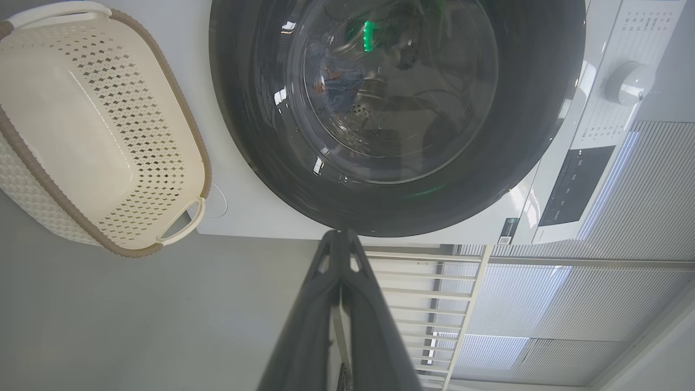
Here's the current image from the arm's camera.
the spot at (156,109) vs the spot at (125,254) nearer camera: the spot at (125,254)
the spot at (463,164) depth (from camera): 0.392 meters
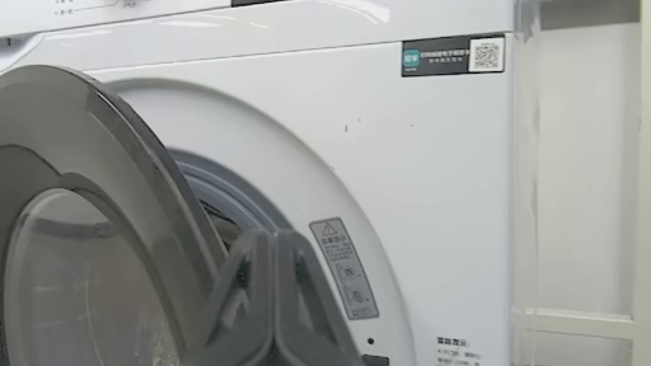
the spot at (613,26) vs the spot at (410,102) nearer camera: the spot at (410,102)
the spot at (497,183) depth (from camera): 0.400 meters
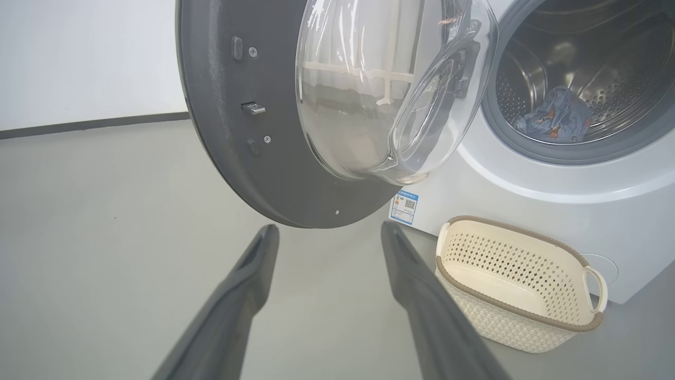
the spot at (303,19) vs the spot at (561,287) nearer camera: the spot at (303,19)
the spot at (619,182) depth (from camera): 0.435 meters
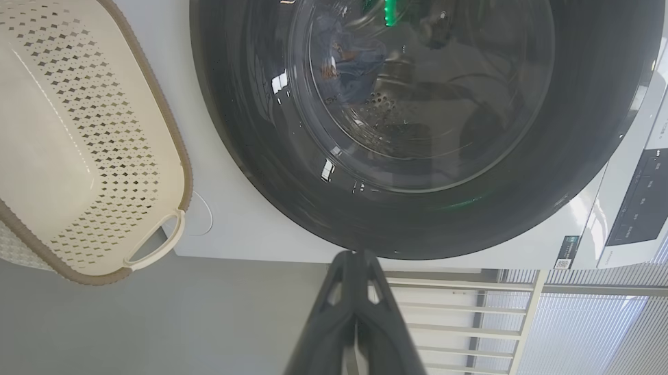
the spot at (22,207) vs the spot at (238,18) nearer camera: the spot at (238,18)
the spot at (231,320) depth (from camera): 0.819 meters
